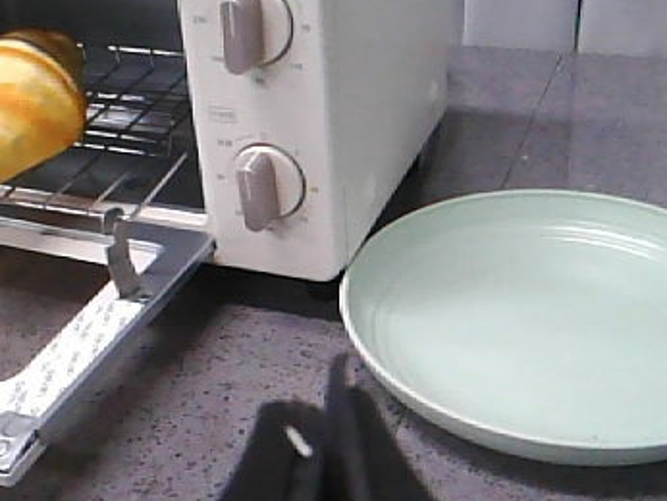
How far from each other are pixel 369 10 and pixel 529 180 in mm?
199

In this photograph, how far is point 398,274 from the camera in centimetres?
47.4

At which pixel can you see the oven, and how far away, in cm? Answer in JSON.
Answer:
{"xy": [328, 24], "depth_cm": 38.3}

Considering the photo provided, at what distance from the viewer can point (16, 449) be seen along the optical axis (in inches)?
13.51

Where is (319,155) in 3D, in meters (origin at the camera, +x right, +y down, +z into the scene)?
(-0.006, -0.042, 0.411)

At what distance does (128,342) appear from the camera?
400mm

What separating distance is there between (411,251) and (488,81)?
281mm

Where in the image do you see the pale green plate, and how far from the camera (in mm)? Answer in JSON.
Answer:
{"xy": [577, 320], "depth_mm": 452}

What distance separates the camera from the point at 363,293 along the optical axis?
17.77 inches

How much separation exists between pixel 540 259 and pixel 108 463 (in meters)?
0.238

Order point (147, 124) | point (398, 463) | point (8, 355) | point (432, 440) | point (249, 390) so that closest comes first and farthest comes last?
point (398, 463), point (432, 440), point (249, 390), point (8, 355), point (147, 124)

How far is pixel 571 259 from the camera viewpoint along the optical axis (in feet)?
1.610

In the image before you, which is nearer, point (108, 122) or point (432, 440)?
point (432, 440)

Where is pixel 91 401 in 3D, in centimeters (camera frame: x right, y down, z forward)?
(-10.7, 6.7, 42.2)

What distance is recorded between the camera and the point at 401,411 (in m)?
0.408

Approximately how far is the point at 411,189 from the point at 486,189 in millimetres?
45

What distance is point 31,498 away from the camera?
374 mm

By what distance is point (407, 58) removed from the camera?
49.8 centimetres
